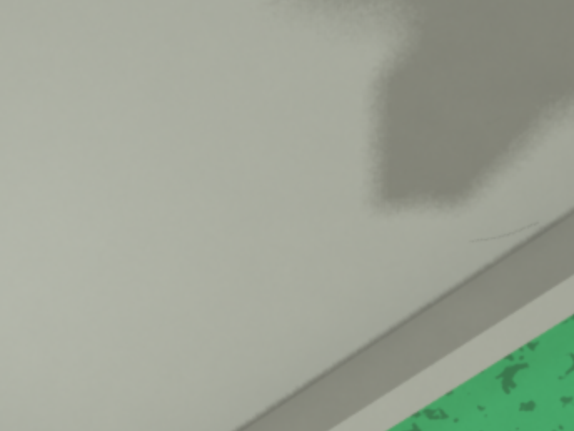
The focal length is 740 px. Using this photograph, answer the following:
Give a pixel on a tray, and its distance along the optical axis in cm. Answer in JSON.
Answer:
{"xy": [191, 97], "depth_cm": 13.4}

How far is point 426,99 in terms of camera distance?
0.136 m

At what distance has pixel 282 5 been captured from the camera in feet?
0.421

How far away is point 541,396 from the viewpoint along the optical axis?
16.6 centimetres

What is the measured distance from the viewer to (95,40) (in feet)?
0.423
